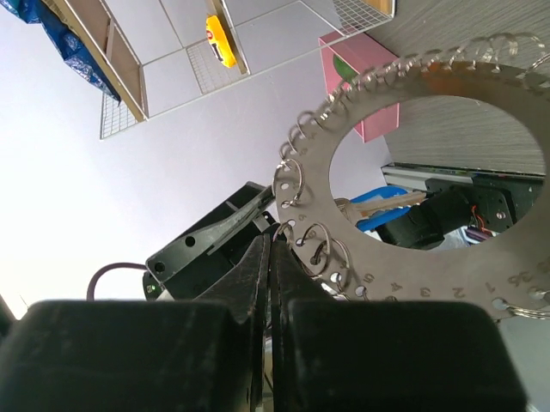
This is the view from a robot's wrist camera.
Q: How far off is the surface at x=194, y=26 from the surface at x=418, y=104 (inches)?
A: 19.4 inches
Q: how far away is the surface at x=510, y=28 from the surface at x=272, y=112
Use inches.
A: 19.6 inches
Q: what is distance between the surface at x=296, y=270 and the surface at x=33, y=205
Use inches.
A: 32.9 inches
